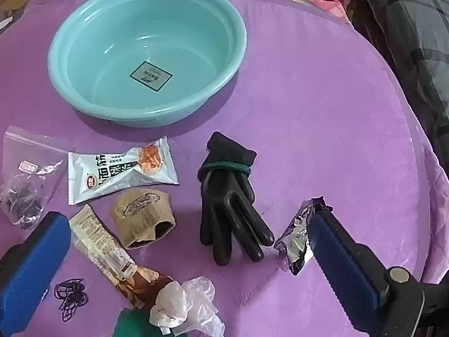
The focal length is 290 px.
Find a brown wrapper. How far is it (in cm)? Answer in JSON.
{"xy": [143, 218], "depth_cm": 29.9}
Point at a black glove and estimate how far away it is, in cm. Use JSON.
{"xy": [229, 204], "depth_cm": 30.5}
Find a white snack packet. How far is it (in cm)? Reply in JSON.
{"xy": [121, 171], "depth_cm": 35.1}
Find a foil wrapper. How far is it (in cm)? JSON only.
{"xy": [295, 239], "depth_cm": 28.4}
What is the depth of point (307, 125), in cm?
38.3
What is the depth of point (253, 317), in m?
0.268
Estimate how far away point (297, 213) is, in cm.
32.4
